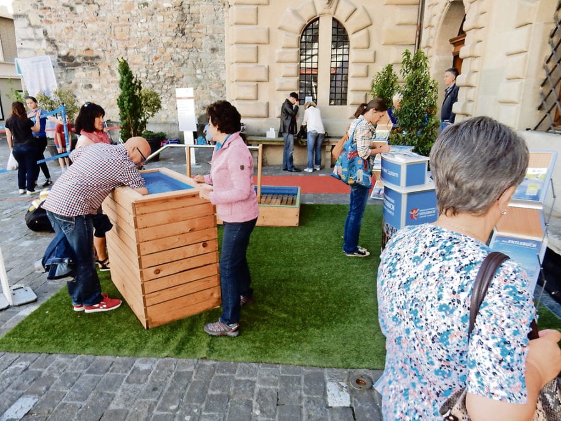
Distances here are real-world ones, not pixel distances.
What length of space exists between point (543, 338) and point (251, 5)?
11149 mm

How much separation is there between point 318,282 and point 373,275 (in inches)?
27.4

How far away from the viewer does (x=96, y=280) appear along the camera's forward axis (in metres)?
3.98

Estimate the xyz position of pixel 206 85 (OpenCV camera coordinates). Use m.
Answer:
(-2.95, -4.93, 15.80)

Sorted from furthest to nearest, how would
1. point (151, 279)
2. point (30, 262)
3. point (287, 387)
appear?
point (30, 262) → point (151, 279) → point (287, 387)

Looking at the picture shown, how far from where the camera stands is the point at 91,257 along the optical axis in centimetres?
387

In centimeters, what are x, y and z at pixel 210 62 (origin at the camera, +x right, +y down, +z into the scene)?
(-273, -576, 1556)

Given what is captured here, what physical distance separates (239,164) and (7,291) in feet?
9.81

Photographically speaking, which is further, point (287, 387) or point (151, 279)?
point (151, 279)

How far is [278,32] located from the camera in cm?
1074

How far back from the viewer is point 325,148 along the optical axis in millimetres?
11289

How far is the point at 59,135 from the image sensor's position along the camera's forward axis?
32.1 ft

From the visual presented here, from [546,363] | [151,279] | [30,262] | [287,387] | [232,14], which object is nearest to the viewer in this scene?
[546,363]

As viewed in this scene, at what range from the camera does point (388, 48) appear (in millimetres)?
10797

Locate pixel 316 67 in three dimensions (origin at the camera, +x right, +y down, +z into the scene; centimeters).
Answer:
(101, -404, 1130)

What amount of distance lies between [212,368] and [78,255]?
5.56 feet

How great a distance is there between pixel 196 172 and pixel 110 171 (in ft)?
24.4

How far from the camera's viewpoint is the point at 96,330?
373 cm

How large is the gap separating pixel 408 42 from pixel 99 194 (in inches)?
383

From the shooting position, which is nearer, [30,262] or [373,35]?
[30,262]

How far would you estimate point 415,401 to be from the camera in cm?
125

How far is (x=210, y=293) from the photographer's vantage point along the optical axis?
3988 mm
